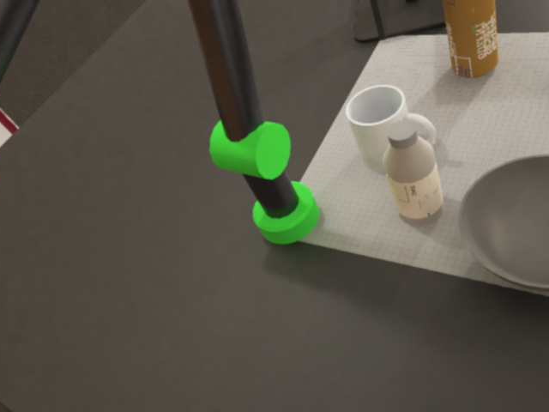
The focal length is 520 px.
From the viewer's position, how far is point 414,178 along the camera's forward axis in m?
0.559

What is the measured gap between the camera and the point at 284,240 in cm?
66.7

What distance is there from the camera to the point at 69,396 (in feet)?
2.127

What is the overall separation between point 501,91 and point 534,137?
3.98 inches

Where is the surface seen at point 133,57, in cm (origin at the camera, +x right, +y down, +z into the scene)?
(-31.7, -33.3, 118.3)

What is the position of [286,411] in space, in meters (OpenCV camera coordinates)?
(0.012, 0.210, 0.536)

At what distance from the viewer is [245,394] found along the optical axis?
0.565 metres

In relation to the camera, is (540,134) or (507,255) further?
(540,134)

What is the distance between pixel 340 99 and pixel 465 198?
0.331 metres

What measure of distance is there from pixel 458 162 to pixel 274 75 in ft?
1.320

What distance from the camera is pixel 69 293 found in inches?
30.10

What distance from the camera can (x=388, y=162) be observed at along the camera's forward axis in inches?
22.34

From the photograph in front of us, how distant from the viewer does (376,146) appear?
25.97 inches

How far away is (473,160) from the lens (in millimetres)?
654

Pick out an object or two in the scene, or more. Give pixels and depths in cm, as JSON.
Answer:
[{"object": "bottle", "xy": [413, 175], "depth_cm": 55.6}, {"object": "mug", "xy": [376, 111], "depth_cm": 70.5}]

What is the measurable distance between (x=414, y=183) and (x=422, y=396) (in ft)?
0.711
